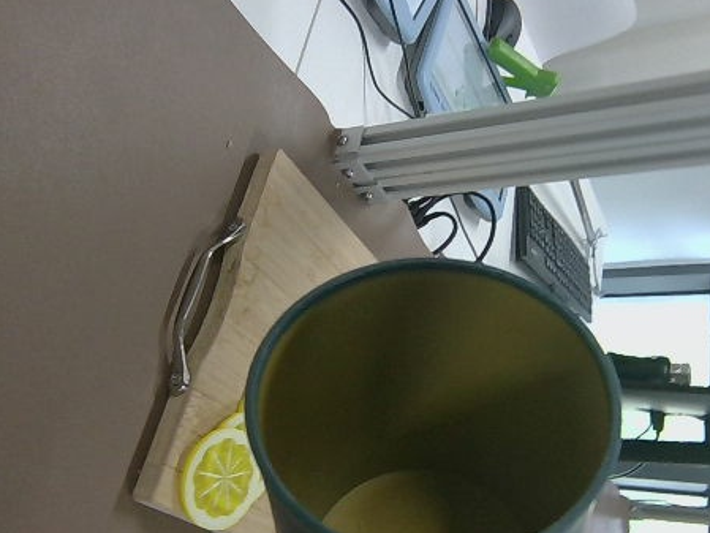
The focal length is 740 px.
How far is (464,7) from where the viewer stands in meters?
1.030

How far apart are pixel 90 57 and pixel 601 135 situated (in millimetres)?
316

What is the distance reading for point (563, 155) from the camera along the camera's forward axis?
50.7 cm

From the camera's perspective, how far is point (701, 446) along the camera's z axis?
3.902 feet

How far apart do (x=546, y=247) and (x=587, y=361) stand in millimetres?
1190

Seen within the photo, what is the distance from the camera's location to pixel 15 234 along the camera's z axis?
35.4 centimetres

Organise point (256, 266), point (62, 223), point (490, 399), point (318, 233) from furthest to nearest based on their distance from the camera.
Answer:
point (318, 233)
point (256, 266)
point (62, 223)
point (490, 399)

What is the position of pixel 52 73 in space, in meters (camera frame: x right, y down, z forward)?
(-0.149, -0.096, 0.376)

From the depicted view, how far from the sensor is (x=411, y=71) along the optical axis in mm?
908

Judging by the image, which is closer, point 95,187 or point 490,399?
point 490,399

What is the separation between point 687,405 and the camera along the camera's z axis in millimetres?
1110

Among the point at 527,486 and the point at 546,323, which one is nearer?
the point at 546,323

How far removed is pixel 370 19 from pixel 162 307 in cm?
54.9

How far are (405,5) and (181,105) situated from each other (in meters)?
0.500

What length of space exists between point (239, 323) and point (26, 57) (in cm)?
18.6

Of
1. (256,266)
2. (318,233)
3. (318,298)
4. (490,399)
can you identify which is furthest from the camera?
(318,233)

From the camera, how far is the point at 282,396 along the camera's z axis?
0.578 feet

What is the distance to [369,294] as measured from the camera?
0.178 meters

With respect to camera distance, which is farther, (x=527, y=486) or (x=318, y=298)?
(x=527, y=486)

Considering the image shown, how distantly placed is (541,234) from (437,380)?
44.92 inches

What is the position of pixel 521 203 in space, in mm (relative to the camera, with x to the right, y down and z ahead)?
(283, -108, 1242)

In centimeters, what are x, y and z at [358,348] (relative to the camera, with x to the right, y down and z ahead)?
(0.1, 2.1, 18.6)

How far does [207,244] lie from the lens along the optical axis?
1.521ft
